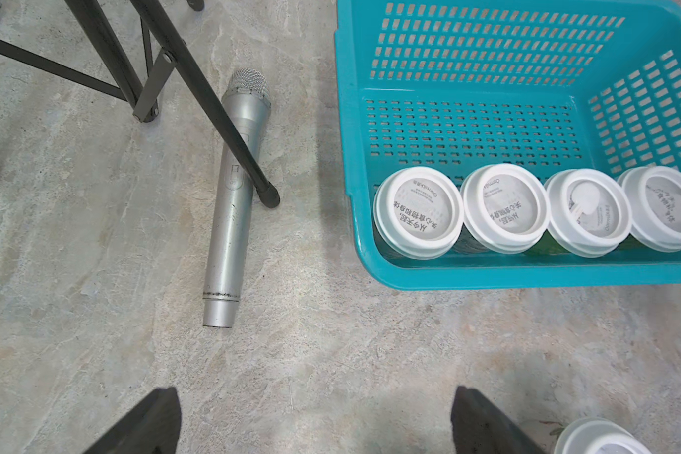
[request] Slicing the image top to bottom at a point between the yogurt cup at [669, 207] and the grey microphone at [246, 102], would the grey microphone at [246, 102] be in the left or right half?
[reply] Left.
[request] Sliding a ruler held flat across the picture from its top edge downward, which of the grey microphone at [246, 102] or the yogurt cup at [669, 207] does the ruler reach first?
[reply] The grey microphone.
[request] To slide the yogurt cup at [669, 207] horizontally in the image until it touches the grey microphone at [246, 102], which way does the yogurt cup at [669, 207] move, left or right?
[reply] Left.
